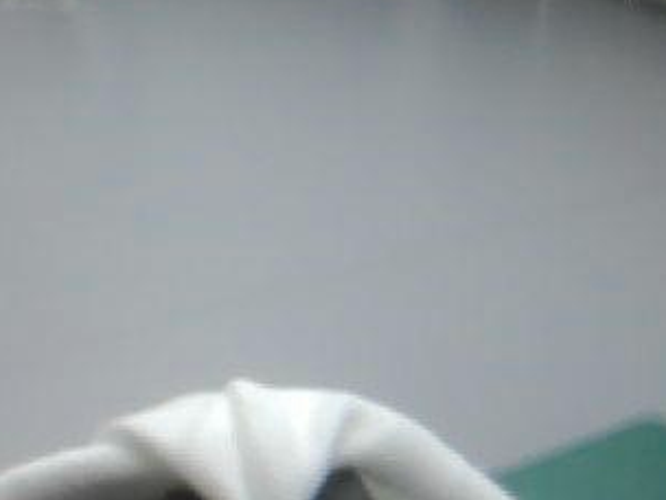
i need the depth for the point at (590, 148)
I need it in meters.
approximately 3.36 meters

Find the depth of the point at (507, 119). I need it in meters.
approximately 3.55 meters

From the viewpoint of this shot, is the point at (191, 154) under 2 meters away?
no

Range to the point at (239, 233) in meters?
approximately 2.83 meters

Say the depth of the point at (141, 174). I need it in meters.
approximately 3.13 meters

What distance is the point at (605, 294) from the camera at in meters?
approximately 2.64 meters

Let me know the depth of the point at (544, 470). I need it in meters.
approximately 1.02 meters

